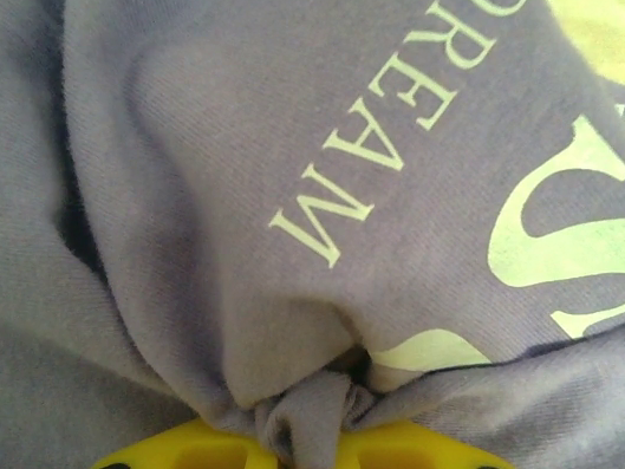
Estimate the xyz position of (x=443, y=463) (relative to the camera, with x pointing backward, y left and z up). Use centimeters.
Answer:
(-6.5, -1.9, -3.3)

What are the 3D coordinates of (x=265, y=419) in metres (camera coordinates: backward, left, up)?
(-0.069, 0.007, -0.028)

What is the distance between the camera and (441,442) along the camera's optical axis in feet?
0.231

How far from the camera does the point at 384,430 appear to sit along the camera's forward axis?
7.4 cm

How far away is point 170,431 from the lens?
72 mm

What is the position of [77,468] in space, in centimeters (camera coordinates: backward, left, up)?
(-9.0, 4.7, -4.7)

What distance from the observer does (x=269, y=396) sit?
7.4cm

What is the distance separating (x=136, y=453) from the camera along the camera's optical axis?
6.6 cm

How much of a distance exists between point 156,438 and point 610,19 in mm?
156

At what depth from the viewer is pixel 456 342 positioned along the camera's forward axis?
7.7 centimetres

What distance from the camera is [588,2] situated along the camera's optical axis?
0.437ft

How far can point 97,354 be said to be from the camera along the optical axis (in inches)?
3.24

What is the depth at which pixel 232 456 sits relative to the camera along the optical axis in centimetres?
7.0
